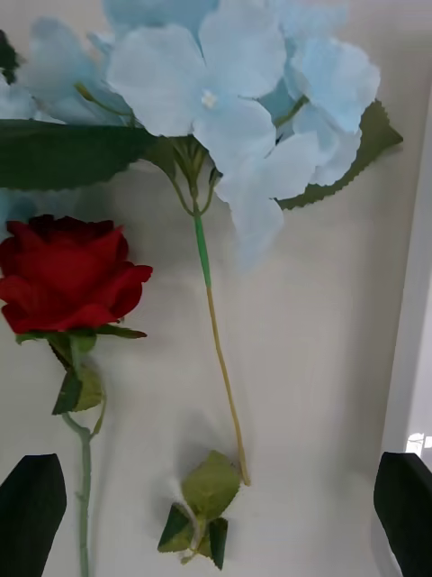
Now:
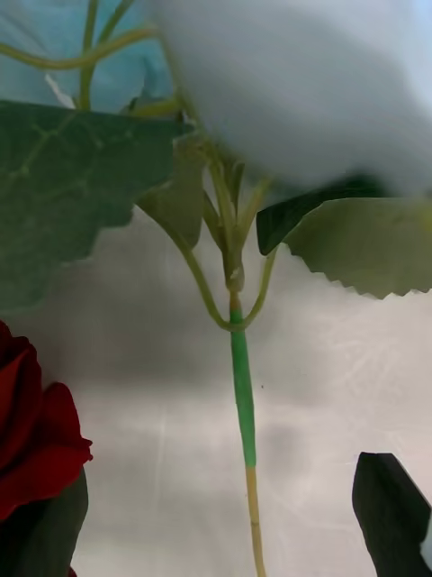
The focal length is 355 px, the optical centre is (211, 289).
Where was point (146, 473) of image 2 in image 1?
[162, 311]
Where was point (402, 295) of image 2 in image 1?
[291, 209]
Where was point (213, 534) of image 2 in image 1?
[199, 347]
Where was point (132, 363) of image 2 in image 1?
[154, 249]
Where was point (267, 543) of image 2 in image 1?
[228, 353]
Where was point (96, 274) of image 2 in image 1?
[136, 203]
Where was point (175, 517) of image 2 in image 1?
[178, 337]
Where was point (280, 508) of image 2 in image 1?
[234, 331]
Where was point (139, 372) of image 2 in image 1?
[158, 254]
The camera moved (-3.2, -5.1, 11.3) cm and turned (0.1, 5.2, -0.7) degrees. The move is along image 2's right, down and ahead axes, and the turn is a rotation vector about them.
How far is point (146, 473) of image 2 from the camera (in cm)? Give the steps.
In image 1: (162, 311)
Lens distortion: small
Corrected for the turn = (162, 311) rotated by (-0.1, -5.2, 0.7) degrees = (128, 311)
Shift in y = 311 − 473 = -162 px
Pixels from centre = 311 − 289 = 22 px
Depth = (focal length × move down − pixels from centre × move ahead) / shift = (355 × (-5.1) − 22 × 11.3) / (-162) = (-1810.5 − 248.6) / (-162) = -2059.1 / (-162) = 12.7 cm
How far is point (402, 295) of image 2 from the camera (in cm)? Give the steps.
In image 1: (291, 209)
Lens distortion: small
Corrected for the turn = (291, 209) rotated by (-0.1, -5.2, 0.7) degrees = (259, 212)
Shift in x = 259 − 402 = -143 px
Pixels from centre = 259 − 211 = 48 px
Depth = (focal length × move right − pixels from centre × move ahead) / shift = (355 × (-3.2) − 48 × 11.3) / (-143) = (-1136 − 542.4) / (-143) = -1678.4 / (-143) = 11.7 cm
